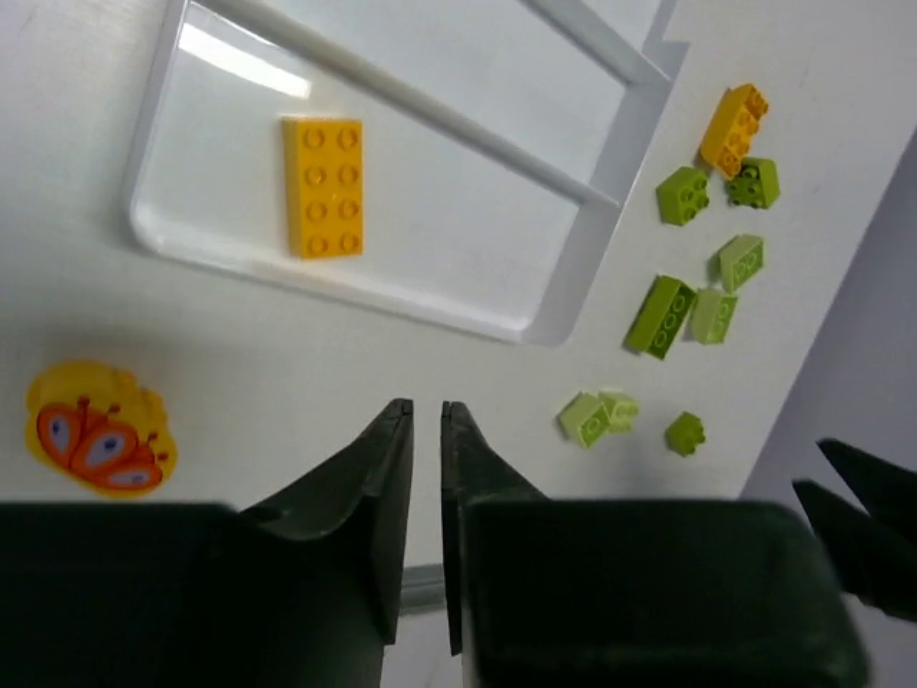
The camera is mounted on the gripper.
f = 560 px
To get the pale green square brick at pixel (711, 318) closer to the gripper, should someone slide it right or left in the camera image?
Left.
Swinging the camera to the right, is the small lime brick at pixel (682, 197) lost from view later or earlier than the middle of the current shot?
Later.
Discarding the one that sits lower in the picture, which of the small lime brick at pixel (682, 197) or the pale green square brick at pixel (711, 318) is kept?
The small lime brick.
